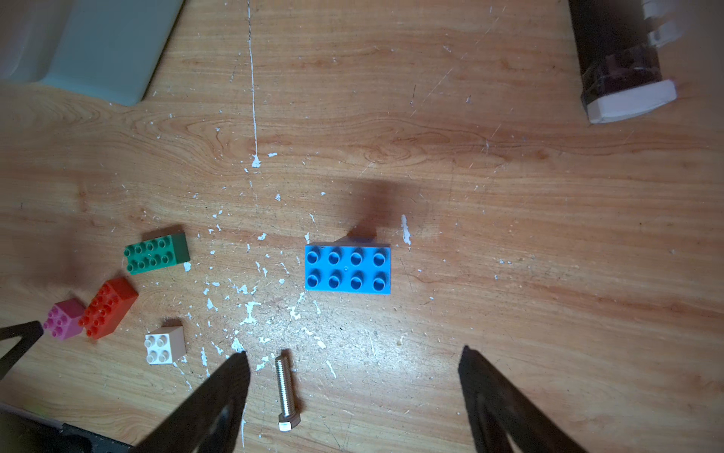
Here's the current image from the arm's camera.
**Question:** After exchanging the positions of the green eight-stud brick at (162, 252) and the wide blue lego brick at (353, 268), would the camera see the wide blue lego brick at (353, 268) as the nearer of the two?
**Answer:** no

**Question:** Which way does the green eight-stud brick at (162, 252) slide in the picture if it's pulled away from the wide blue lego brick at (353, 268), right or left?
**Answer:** left

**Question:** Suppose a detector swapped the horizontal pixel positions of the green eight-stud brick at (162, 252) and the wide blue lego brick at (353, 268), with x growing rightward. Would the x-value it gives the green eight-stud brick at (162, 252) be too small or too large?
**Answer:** too large

